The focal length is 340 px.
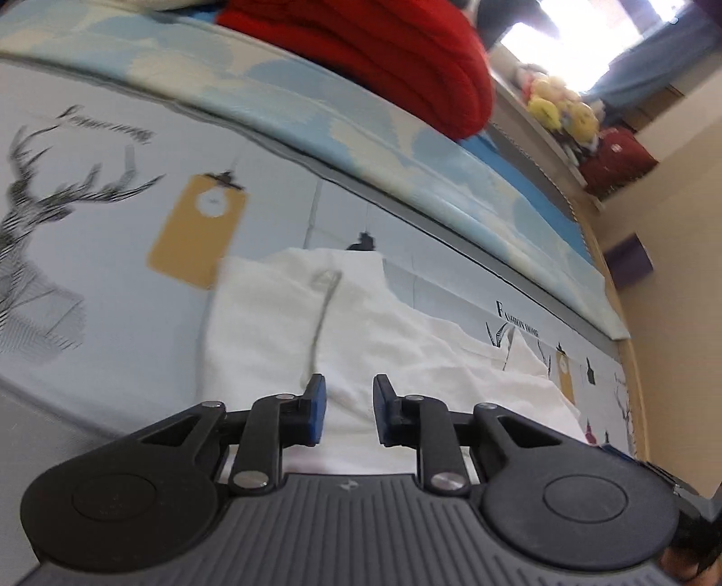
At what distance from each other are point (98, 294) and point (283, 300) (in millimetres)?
152

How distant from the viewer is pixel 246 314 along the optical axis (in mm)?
254

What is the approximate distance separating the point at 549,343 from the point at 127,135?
0.692m

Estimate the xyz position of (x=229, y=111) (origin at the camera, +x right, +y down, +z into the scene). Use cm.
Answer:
(-14.6, -22.1, 32.8)

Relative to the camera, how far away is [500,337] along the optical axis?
0.441 meters

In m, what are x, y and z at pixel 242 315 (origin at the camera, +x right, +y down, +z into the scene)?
(-0.087, 0.012, 0.251)

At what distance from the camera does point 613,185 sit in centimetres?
107.3

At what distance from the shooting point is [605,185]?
1.093 m

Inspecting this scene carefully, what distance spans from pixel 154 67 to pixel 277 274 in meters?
0.330

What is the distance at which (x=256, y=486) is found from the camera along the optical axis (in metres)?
0.057

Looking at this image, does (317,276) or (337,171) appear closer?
(317,276)

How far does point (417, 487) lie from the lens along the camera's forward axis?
0.192ft

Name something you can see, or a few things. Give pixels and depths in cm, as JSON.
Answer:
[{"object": "folded red blanket", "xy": [406, 59], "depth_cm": 47.6}, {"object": "pale blue patterned cloth", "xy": [316, 122], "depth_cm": 40.5}, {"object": "small white garment", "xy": [361, 329], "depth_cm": 30.5}, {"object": "printed bed sheet", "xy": [113, 253], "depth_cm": 20.7}]

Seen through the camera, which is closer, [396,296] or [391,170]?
[396,296]

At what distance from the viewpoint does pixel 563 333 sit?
588 millimetres

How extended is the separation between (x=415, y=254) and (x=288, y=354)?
224 millimetres

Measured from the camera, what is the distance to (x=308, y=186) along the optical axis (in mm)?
358

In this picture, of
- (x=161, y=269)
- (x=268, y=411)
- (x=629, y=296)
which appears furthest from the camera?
(x=629, y=296)
